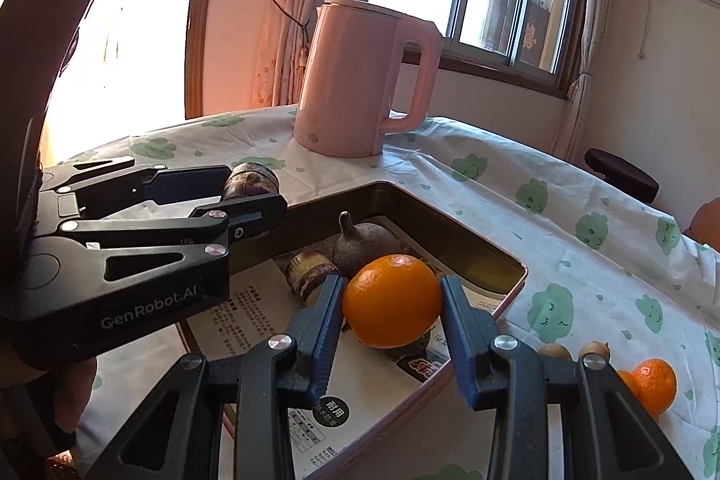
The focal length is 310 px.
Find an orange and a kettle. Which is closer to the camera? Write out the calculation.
Orange: at (392, 300), depth ~ 10.2 cm
Kettle: at (342, 118), depth ~ 38.9 cm
Compare the depths: 10.2 < 38.9
Closer: orange
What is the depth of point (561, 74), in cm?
183.7
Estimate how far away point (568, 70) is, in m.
1.808
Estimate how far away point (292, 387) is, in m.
0.063
